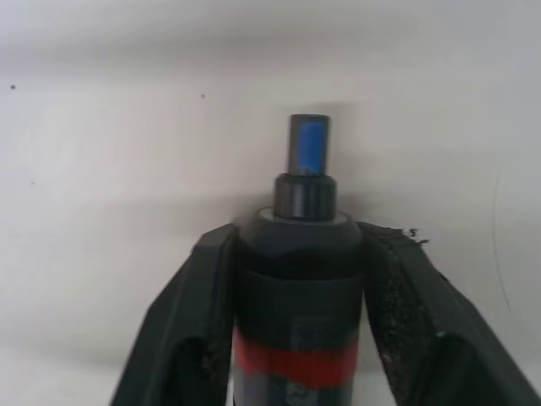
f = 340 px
Operator: Between the spot at <239, 131> and the screwdriver at <297, 279>, what's closest to the camera?
Robot: The screwdriver at <297, 279>
Operator: Would you say the spot at <368, 113> is behind the spot at <394, 282>, depth-wise, from the camera's view? Write 1 for yes and 0 for no.
Robot: 1
Operator: Report the point-to-point distance between the spot at <399, 320> and the screwdriver at <297, 279>.
Robot: 2.4 cm
Operator: i need the depth for the spot at <237, 364>
Robot: 9.1 cm
Operator: What's the distance between the spot at <239, 131> and the spot at <237, 364>?
Robot: 6.6 cm
Operator: is the spot at <421, 310> closer than 4.6 cm to the camera
Write 1 for yes and 0 for no.
Robot: 0
Operator: Range to the spot at <418, 275>?
Robot: 6.9 cm
